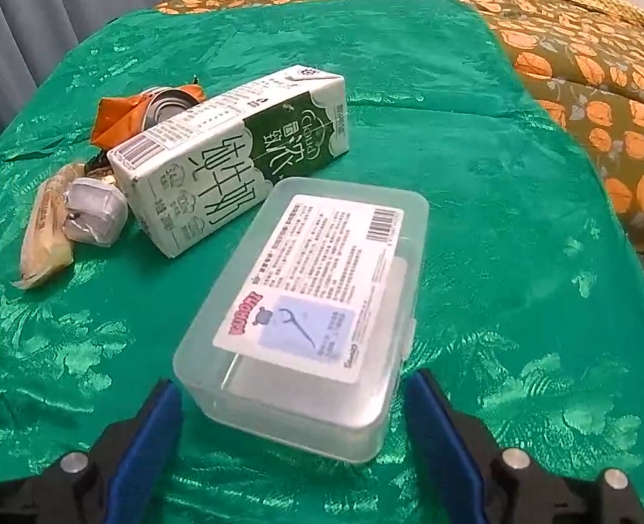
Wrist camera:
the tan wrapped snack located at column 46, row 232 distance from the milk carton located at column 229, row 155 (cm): 10
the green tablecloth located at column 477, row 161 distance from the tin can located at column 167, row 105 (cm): 18
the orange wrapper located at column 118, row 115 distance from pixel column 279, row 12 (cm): 41
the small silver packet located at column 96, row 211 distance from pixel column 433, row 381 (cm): 16
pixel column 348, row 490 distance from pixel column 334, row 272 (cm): 6
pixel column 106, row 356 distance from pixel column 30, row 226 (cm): 10
